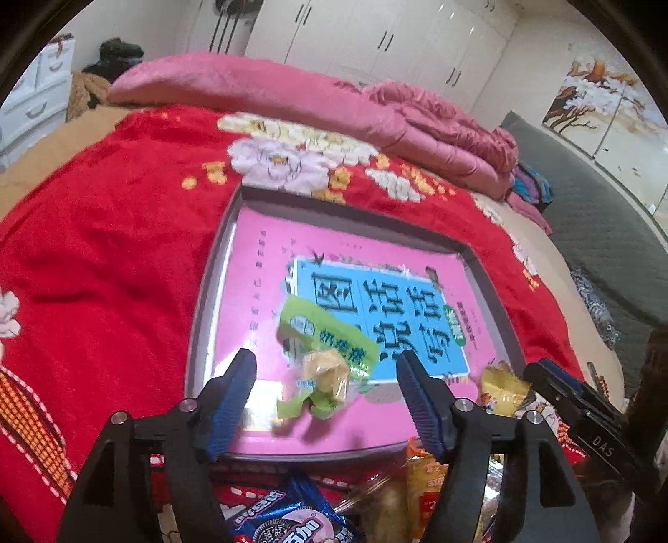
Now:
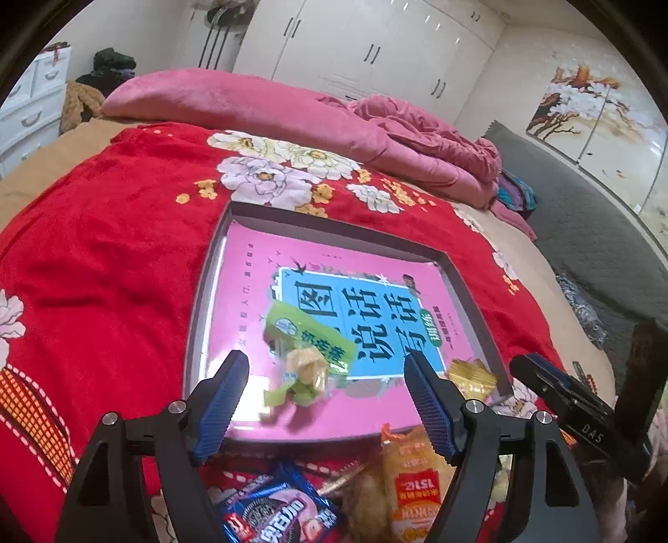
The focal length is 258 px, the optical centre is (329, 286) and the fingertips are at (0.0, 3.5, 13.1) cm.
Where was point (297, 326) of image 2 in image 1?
[315, 325]
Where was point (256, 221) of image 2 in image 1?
[269, 206]
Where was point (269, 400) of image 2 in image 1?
[283, 412]
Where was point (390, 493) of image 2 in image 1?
[413, 511]
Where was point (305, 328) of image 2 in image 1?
[323, 327]
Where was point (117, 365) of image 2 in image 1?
[113, 367]
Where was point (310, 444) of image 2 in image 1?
[327, 457]
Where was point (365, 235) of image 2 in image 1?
[385, 223]
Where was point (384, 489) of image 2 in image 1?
[407, 507]
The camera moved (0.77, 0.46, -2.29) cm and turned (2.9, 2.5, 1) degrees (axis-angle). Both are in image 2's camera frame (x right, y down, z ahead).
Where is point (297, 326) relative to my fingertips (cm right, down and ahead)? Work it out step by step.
In image 1: (315, 325)
Lens distortion: too large to triangulate
Estimated depth ≈ 20.1 cm
Right of the camera = (x - centre x) * depth / focal length = (297 - 329) * 20.1 / 258 = -2.5 cm
Down from the camera = (y - centre y) * depth / focal length = (326 - 286) * 20.1 / 258 = 3.1 cm
From the fingertips = (right, down, depth) - fingertips = (-2.5, 3.1, 20.1) - (0.0, 3.5, 13.1) = (-2.5, -0.4, 7.0) cm
Between the fingers? no
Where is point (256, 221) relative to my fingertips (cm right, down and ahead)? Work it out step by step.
In image 1: (269, 206)
Lens distortion: small
Without the rotation = (269, 206) rotated by (-2.9, -2.5, -1) degrees = (257, 220)
Disparity in x = 257 - 256 = 1 px, too small to triangulate
Estimated depth ≈ 27.4 cm
Right of the camera ≈ -8.1 cm
Down from the camera ≈ -7.3 cm
From the fingertips = (right, down, depth) - fingertips = (-8.1, -7.3, 27.4) - (0.0, 3.5, 13.1) = (-8.1, -10.8, 14.3) cm
Between the fingers? no
